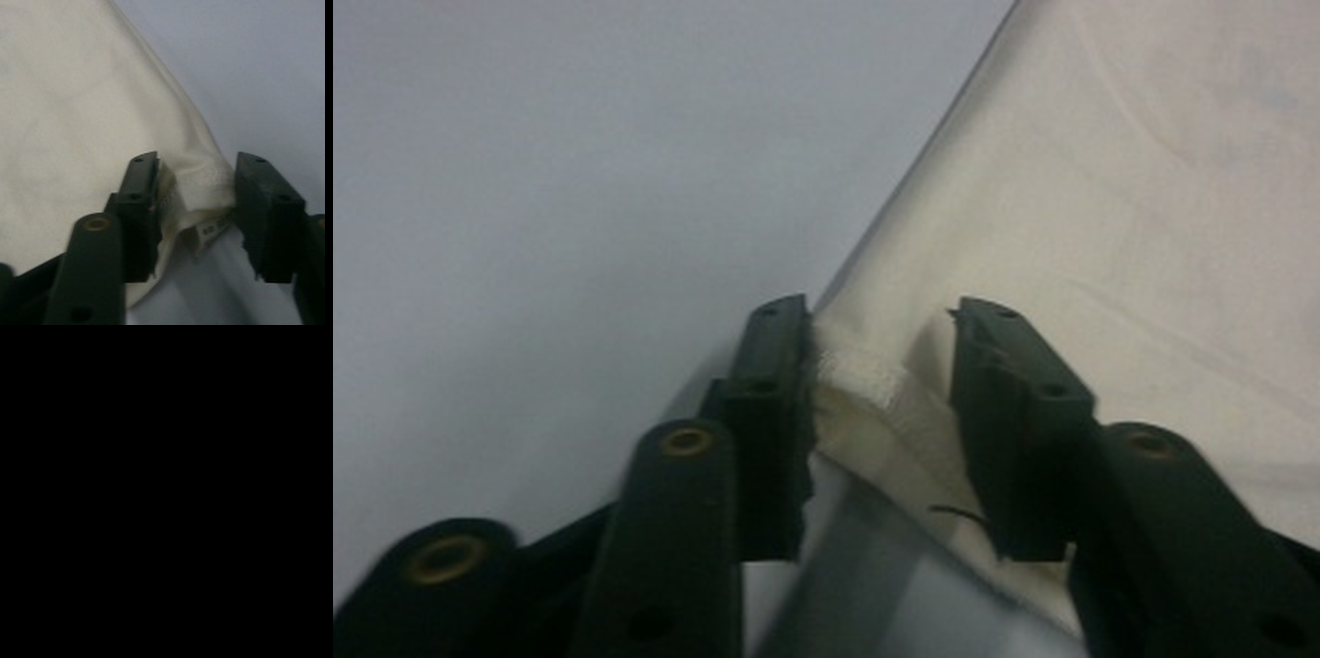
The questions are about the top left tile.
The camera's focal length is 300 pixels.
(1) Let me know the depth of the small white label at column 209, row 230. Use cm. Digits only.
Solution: 8.7
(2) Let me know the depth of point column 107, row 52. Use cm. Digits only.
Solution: 14.1
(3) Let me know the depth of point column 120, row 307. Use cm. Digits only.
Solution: 4.8
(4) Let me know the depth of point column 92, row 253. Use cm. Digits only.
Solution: 5.9
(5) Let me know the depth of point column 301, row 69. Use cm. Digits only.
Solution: 12.9
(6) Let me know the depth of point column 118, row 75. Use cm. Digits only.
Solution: 13.4
